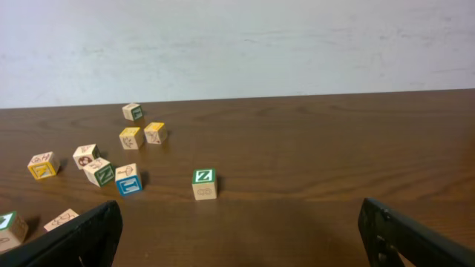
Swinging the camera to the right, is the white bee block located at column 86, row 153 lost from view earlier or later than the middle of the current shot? Earlier.
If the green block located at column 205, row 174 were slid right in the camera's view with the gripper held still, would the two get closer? Yes.
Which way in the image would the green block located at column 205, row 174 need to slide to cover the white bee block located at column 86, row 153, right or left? Left.
